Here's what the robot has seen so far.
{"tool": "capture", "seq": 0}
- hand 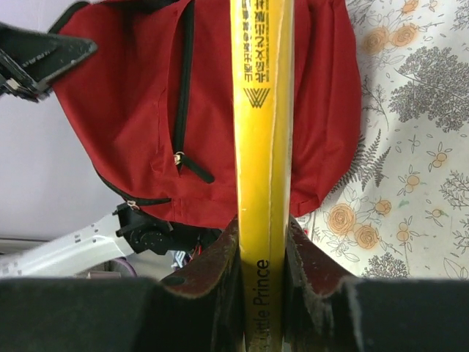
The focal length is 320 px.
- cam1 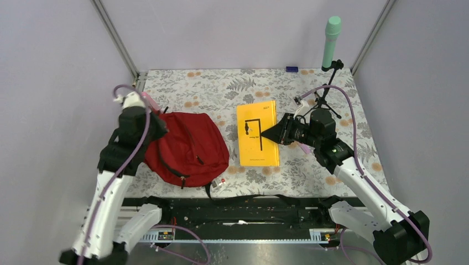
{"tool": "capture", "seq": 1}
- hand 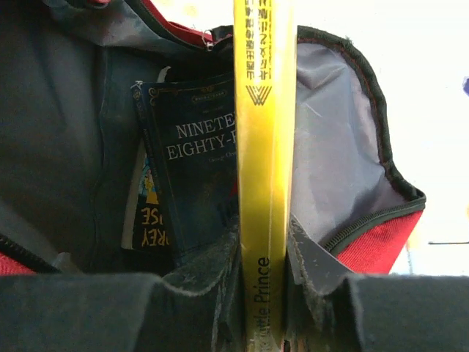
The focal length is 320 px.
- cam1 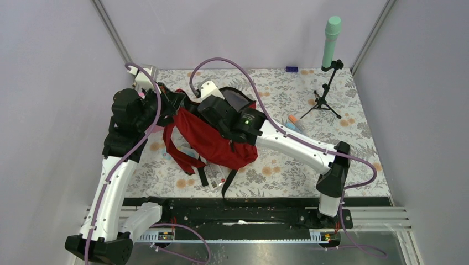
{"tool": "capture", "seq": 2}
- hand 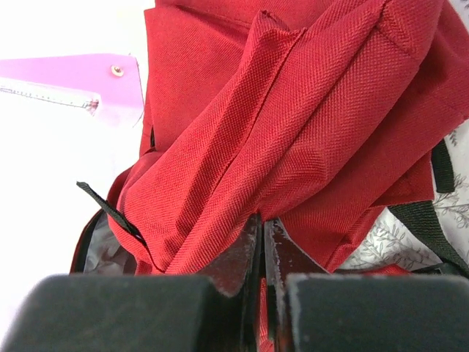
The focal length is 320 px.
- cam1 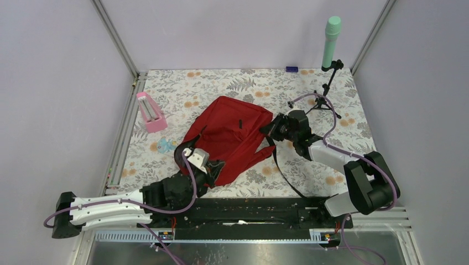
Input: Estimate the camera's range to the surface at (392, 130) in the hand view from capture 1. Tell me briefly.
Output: Maybe 50.6 centimeters.
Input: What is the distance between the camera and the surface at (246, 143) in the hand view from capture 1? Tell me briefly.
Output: 8.0 centimeters, roughly.
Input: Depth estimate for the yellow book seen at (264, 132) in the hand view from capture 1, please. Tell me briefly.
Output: Around 7.9 centimeters.
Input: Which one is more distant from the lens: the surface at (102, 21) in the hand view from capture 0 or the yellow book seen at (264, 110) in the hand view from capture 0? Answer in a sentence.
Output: The surface at (102, 21) in the hand view from capture 0 is deeper.
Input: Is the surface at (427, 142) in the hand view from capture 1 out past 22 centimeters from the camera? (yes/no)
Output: Yes
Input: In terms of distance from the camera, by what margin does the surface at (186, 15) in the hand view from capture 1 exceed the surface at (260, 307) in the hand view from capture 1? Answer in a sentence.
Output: The gap is 35.6 centimeters.
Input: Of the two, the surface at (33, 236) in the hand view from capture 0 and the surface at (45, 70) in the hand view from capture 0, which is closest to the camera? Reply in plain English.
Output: The surface at (45, 70) in the hand view from capture 0, I think.
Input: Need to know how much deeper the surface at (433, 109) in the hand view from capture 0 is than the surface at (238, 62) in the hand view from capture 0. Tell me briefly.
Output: Close to 25.1 centimeters.
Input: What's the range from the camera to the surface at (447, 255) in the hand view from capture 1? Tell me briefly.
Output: Looks like 49.6 centimeters.
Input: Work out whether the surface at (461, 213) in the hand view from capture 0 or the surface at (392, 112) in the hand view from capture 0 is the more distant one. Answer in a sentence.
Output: The more distant is the surface at (392, 112) in the hand view from capture 0.
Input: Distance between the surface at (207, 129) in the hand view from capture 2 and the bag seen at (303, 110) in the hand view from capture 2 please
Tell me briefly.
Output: Just about 4.7 centimeters.
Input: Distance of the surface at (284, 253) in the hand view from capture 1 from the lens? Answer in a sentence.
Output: I'd say 9.2 centimeters.
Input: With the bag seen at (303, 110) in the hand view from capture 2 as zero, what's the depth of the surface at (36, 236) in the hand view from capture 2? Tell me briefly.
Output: 57.9 centimeters, approximately.
